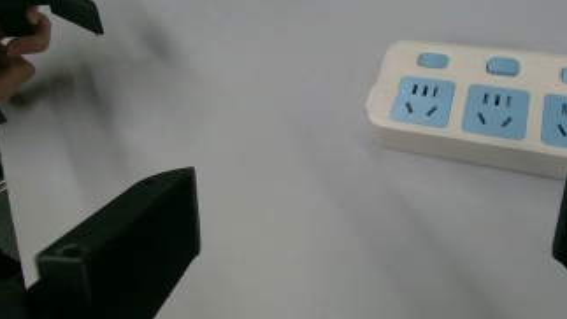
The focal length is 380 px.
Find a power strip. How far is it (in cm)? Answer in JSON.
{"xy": [539, 113], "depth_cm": 21.4}
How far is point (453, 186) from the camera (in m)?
0.23
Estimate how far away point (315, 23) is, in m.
0.32
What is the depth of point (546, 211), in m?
0.21
